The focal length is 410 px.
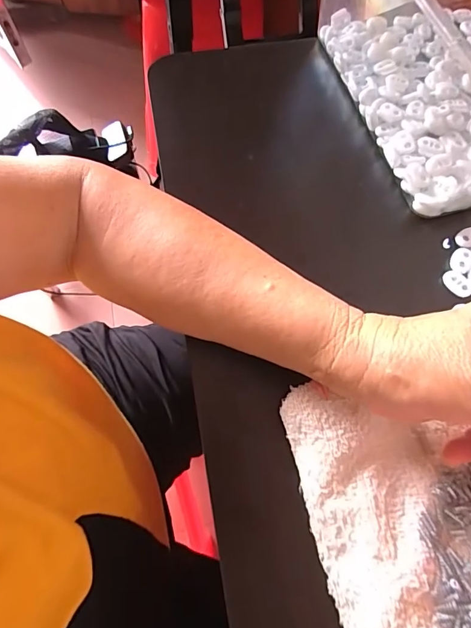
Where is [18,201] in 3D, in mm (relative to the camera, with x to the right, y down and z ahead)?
(-135, -72, 238)

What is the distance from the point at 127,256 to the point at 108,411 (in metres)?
0.164

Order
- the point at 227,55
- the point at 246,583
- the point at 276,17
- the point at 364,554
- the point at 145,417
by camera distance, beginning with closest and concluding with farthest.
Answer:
1. the point at 364,554
2. the point at 246,583
3. the point at 227,55
4. the point at 145,417
5. the point at 276,17

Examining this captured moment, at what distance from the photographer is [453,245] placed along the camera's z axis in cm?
33.7

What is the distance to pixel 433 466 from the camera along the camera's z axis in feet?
0.905

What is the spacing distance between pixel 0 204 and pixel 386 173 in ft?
1.049

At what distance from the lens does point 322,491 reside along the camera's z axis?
0.267 metres

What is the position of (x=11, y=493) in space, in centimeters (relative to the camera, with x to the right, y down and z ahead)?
(-11.0, 8.3, 21.4)

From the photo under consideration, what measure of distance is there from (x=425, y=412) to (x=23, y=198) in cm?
25.9

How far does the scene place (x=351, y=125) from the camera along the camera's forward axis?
1.245ft

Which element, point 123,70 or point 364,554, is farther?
point 123,70

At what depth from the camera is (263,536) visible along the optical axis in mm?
365

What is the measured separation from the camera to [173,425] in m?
0.473

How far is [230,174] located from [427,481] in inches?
13.62

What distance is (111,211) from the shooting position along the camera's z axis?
264 mm

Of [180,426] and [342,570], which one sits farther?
[180,426]

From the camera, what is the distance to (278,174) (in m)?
0.440

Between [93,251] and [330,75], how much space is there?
0.311 meters

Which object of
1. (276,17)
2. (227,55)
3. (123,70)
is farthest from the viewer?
(123,70)

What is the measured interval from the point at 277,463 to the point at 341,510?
0.398 feet

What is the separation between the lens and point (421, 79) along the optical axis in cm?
38.7

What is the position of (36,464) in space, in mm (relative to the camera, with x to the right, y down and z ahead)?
(-113, 79, 244)

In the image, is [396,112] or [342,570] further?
[396,112]
